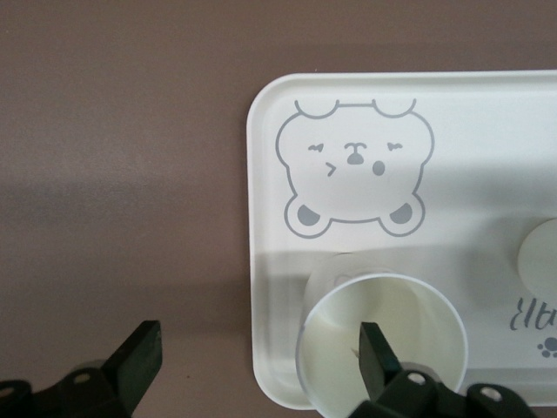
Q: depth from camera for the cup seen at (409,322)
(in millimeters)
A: 204 mm.
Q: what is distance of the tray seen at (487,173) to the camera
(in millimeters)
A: 223 mm.
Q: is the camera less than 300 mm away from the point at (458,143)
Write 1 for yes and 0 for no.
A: 1
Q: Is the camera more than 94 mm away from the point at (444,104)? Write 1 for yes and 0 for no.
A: 1
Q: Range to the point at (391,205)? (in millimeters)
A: 225 mm.
